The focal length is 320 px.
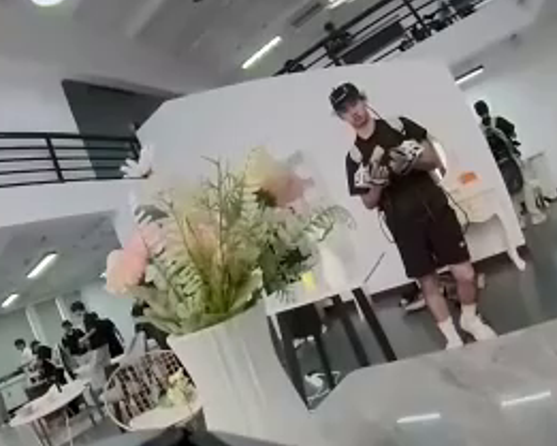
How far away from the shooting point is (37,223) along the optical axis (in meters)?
2.918

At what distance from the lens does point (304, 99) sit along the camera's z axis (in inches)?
151.76

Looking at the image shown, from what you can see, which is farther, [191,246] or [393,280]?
[393,280]

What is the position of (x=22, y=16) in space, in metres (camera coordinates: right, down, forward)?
(-3.846, -3.648, 3.847)

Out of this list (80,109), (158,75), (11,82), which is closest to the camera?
(11,82)

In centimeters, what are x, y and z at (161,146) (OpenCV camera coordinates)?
(-171.6, -120.8, 466.3)

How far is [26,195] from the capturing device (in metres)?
2.848

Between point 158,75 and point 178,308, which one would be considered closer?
point 178,308

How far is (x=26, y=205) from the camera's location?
9.205 feet

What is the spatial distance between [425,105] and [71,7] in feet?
18.900

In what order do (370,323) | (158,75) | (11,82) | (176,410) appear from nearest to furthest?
(176,410) < (370,323) < (11,82) < (158,75)

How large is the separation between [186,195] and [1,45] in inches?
226.69

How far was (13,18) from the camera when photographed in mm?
3703

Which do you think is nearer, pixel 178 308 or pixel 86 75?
pixel 178 308

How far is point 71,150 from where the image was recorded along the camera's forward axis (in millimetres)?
3949

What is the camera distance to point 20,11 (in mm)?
3854

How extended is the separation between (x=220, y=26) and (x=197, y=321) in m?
8.189

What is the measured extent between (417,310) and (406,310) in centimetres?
9.7

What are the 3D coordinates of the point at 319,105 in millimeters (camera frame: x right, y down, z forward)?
(492, -1341, 3795)

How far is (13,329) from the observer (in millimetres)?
5190

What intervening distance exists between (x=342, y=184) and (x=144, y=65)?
16.139 ft

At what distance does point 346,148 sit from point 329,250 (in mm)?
2535

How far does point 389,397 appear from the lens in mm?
459
